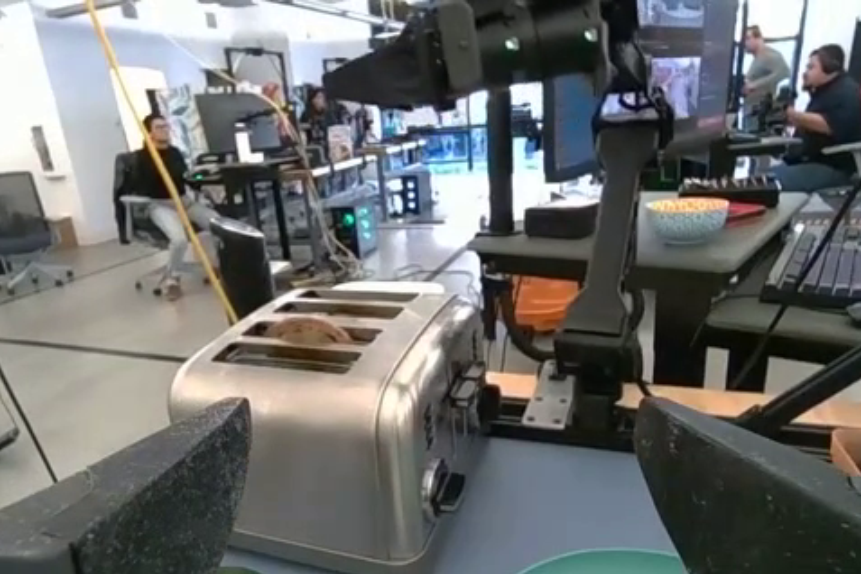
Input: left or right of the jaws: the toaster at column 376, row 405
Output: The toaster at column 376, row 405 lies to the gripper's left.
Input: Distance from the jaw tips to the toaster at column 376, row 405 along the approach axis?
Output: Along the tool axis, the toaster at column 376, row 405 sits beyond the tool tip by 31.3 centimeters.
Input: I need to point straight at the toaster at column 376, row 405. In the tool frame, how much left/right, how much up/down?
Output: The in-plane displacement from the gripper axis to the toaster at column 376, row 405 amounts to 2.8 centimeters to the left and 15.4 centimeters down.
